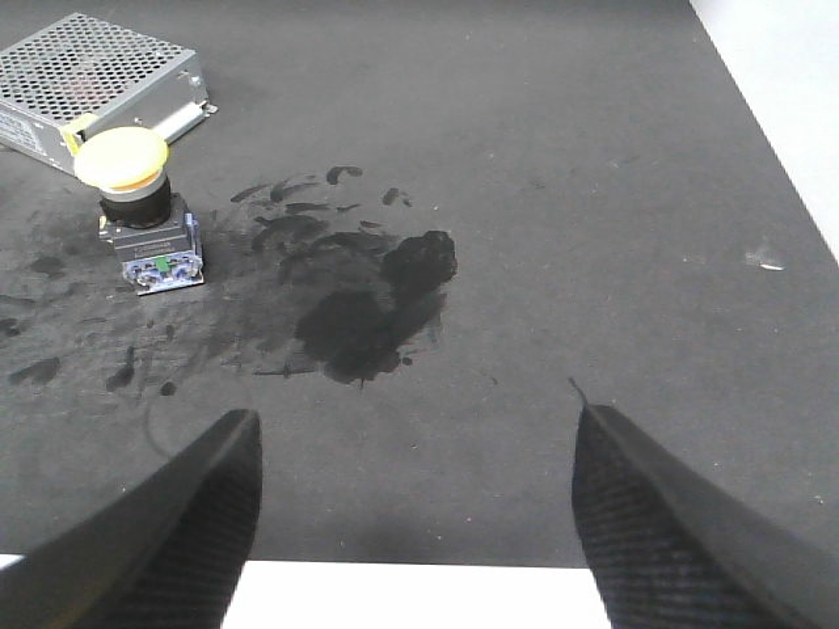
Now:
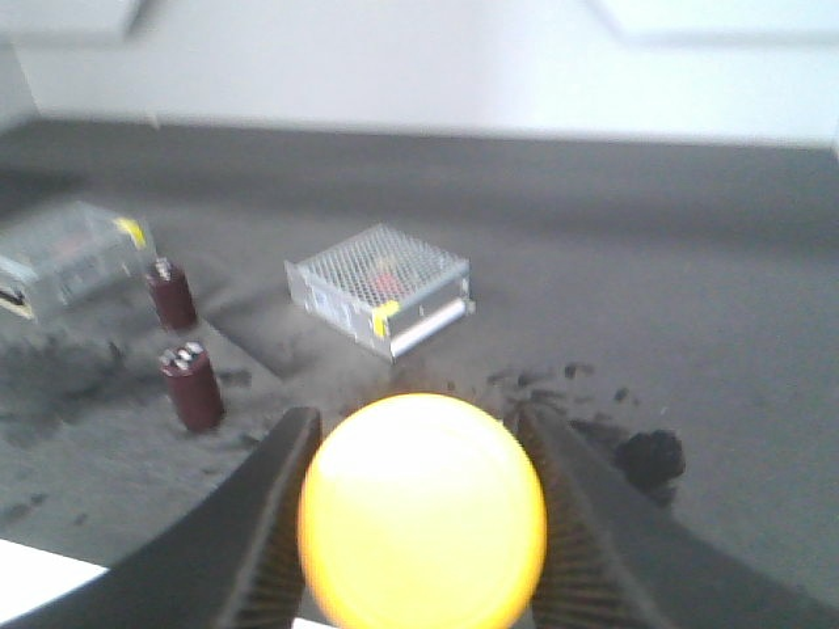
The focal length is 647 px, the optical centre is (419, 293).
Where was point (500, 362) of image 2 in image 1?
[248, 175]
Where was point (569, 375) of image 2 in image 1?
[332, 181]
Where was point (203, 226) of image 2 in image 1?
out of view
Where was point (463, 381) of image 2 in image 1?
[201, 204]
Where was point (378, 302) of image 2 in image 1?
[69, 116]
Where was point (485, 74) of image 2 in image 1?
out of view
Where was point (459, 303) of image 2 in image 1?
[193, 106]
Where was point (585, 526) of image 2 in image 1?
on the gripper
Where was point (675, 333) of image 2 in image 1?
[453, 116]
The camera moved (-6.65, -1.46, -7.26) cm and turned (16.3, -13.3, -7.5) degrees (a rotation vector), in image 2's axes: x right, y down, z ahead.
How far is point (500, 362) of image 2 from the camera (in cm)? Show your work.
Match in image 1: (248, 175)
Lens distortion: small
Without the rotation = (248, 175) rotated by (-16.3, 13.3, 7.5) degrees = (408, 351)
Shift in x = 408 - 500 = -92 px
Pixels from centre = 408 - 419 = -11 px
Depth = (focal length * move right - pixels from centre * move ahead) / shift = (647 * (-6.65) - (-11) * (-7.26)) / (-92) = (-4302.55 - 79.86) / (-92) = -4382.41 / (-92) = 47.6 cm
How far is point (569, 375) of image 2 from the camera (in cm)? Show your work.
Match in image 1: (332, 181)
Lens distortion: small
Without the rotation = (332, 181) rotated by (-16.3, 13.3, 7.5) degrees = (487, 366)
Shift in x = 487 - 569 = -82 px
Pixels from centre = 487 - 419 = 68 px
Depth = (focal length * move right - pixels from centre * move ahead) / shift = (647 * (-6.65) - 68 * (-7.26)) / (-82) = (-4302.55 - (-493.68)) / (-82) = -3808.87 / (-82) = 46.4 cm
